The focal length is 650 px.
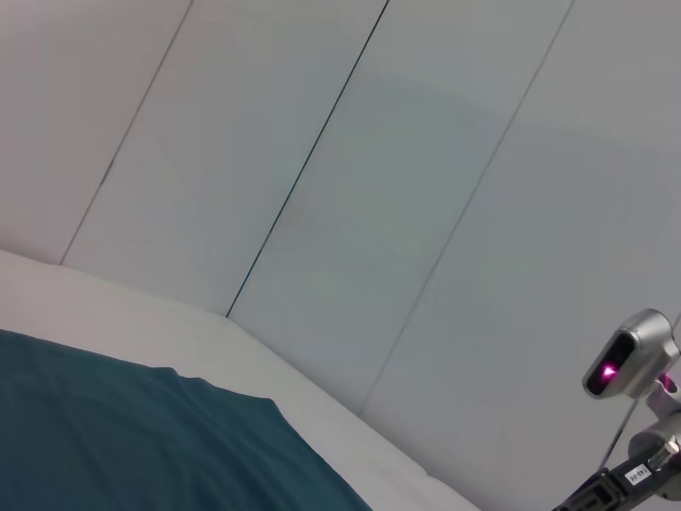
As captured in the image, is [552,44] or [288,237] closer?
[552,44]

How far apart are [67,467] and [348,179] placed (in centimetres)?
89.4

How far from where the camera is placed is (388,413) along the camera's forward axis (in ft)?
3.624

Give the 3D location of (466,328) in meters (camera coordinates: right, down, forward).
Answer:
(0.219, 0.113, 1.072)

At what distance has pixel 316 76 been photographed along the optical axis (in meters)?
1.300

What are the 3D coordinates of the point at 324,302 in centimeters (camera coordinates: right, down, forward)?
(-1.9, 8.3, 124.0)

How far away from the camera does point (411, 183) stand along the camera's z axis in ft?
3.986

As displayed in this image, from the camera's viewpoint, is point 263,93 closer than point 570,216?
No

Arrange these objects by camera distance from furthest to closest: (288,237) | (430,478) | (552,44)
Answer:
(288,237), (552,44), (430,478)

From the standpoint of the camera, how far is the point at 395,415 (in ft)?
3.597

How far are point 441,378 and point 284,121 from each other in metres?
0.583

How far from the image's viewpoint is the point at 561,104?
110.3 cm

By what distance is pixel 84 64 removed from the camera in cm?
99.0

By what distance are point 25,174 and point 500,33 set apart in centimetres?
85.1

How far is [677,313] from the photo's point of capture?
906 mm

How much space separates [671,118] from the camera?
0.994 metres

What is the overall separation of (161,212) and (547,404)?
2.359 ft

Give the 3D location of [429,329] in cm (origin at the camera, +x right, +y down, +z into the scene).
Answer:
(16.4, 11.9, 111.0)

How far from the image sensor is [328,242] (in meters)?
1.274

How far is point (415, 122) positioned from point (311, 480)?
77.0cm

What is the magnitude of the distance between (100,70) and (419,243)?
0.599 m

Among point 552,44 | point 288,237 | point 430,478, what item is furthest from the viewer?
point 288,237

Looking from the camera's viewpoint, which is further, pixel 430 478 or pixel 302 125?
pixel 302 125
